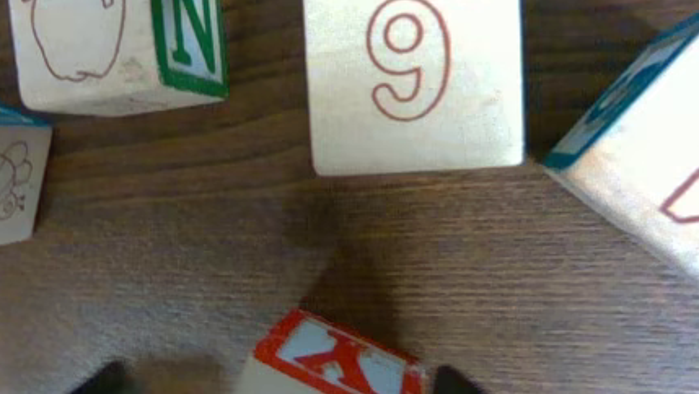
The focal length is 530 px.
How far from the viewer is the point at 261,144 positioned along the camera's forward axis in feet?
0.39

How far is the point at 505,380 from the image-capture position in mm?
112

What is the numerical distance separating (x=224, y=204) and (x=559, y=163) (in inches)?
2.78

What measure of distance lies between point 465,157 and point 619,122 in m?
0.02

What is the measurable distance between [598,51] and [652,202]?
0.04 metres

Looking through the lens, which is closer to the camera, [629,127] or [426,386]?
[629,127]

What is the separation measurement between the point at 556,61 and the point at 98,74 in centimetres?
8.6

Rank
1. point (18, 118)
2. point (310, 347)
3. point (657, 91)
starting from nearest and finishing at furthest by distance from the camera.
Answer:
1. point (657, 91)
2. point (310, 347)
3. point (18, 118)

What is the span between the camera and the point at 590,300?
4.27 inches

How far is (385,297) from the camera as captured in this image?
0.12m

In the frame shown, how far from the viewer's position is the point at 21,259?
5.28 inches

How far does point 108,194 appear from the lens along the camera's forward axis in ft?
0.42

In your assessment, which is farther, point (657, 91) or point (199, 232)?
point (199, 232)

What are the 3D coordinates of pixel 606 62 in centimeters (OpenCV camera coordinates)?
(4.7, -2.5, 10.4)

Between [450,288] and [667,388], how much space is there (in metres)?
0.04

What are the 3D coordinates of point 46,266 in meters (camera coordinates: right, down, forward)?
(-0.082, 0.019, 0.133)

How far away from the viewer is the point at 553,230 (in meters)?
0.11

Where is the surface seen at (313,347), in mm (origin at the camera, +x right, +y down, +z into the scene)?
(-7, 29, 100)

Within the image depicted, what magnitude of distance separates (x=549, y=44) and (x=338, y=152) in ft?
0.16

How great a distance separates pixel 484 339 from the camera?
0.11m

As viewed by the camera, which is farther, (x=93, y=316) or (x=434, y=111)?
(x=93, y=316)

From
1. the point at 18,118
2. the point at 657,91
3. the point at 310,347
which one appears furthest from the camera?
the point at 18,118

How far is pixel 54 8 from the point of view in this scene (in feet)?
0.30
